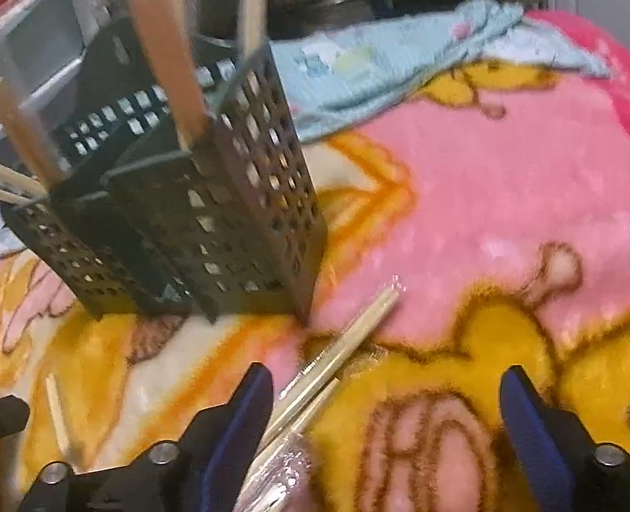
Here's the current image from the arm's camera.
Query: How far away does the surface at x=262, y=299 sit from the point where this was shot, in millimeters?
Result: It's about 208 mm away.
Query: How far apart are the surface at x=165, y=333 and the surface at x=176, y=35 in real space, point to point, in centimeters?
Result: That's roughly 18.3 cm.
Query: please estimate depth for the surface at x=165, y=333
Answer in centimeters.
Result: Close to 23.4 cm.
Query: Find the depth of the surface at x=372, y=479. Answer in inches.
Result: Roughly 5.7 in.
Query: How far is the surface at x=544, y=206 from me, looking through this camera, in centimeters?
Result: Roughly 20.5 cm from the viewpoint.
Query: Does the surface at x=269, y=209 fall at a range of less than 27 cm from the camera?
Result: Yes.
